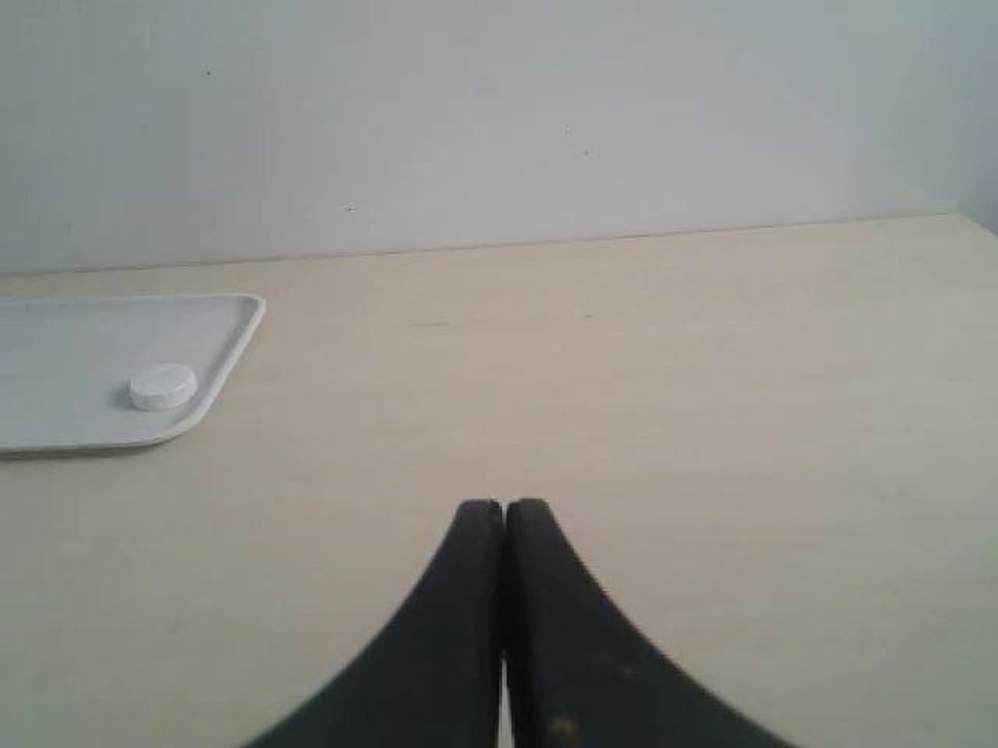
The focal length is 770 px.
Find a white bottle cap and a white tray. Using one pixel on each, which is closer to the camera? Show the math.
White bottle cap: at (161, 388), depth ≈ 51.5 cm
White tray: at (70, 354), depth ≈ 57.1 cm
Depths: 51.5 < 57.1
Closer to the camera: white bottle cap
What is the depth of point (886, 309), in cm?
57.5
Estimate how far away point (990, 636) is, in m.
0.328
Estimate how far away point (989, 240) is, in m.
0.674
